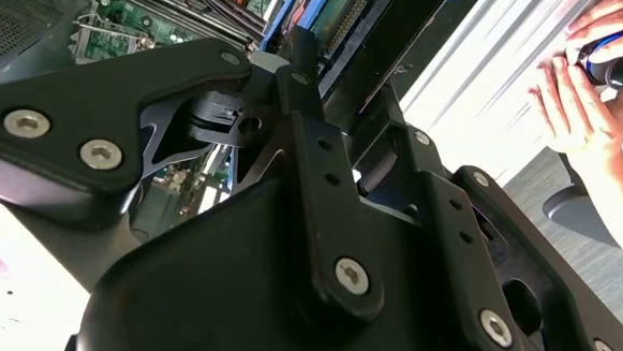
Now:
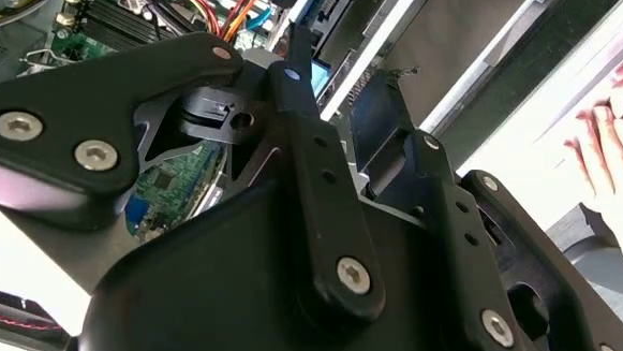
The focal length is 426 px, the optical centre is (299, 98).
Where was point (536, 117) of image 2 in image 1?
[503, 68]
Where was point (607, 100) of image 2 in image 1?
[563, 51]
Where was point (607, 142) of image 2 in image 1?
[563, 87]
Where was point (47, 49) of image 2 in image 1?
[93, 14]
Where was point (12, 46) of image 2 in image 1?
[66, 11]
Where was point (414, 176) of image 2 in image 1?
on the gripper
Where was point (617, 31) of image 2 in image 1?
out of view
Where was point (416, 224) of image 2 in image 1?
on the gripper
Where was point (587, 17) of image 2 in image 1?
out of view
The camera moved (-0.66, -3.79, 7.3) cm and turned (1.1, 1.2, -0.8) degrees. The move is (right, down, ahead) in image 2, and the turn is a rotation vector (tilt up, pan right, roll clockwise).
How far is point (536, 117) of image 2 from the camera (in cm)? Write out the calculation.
Same point in image 1: (503, 68)
Lens distortion: small
Corrected for the turn = (503, 68) rotated by (-1.1, -1.2, 0.8) degrees = (492, 79)
Parallax in x = 492 - 536 = -44 px
Pixels from centre = 492 - 299 = 193 px
Depth = (focal length * move right - pixels from centre * move ahead) / parallax = (426 * (-0.66) - 193 * 7.3) / (-44) = (-281.16 - 1408.9) / (-44) = -1690.06 / (-44) = 38.4 cm
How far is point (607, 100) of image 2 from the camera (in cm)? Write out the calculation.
Same point in image 1: (563, 51)
Lens distortion: small
Corrected for the turn = (563, 51) rotated by (-1.1, -1.2, 0.8) degrees = (551, 63)
Parallax in x = 551 - 607 = -56 px
Pixels from centre = 551 - 299 = 252 px
Depth = (focal length * move right - pixels from centre * move ahead) / parallax = (426 * (-0.66) - 252 * 7.3) / (-56) = (-281.16 - 1839.6) / (-56) = -2120.76 / (-56) = 37.9 cm
